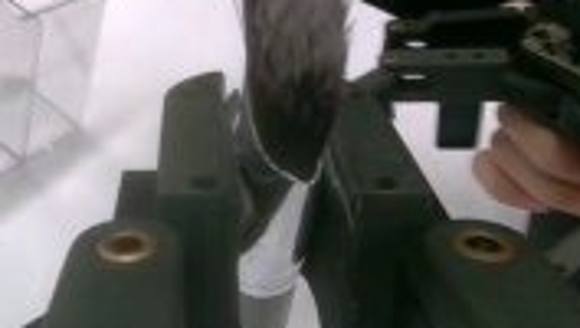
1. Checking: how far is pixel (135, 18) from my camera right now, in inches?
17.4
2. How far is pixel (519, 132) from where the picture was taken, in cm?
29.2
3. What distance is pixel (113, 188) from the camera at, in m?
0.329
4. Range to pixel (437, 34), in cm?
29.5
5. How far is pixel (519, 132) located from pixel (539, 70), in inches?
1.1
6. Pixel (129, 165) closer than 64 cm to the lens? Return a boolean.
true
